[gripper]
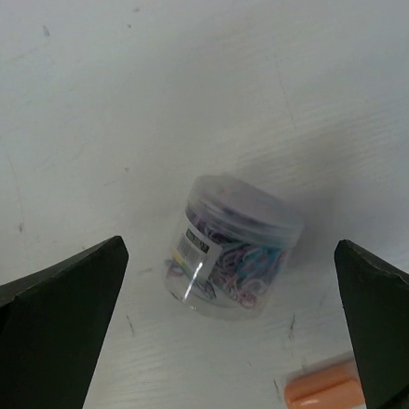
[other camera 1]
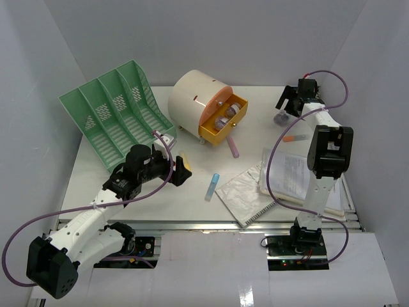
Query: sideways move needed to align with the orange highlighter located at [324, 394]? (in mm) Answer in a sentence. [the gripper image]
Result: It comes to 51 millimeters to the right.
